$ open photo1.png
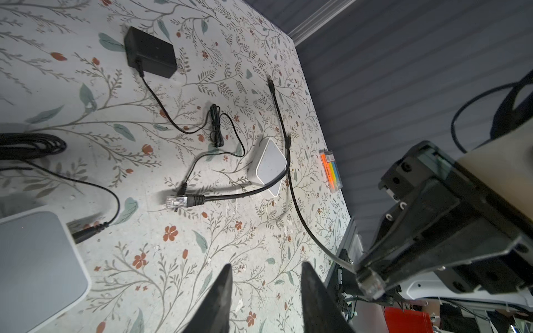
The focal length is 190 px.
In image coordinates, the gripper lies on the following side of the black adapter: right.
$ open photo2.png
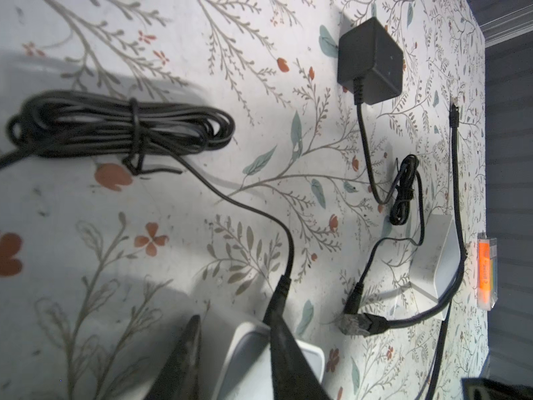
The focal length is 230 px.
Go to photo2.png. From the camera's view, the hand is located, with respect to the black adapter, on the left.
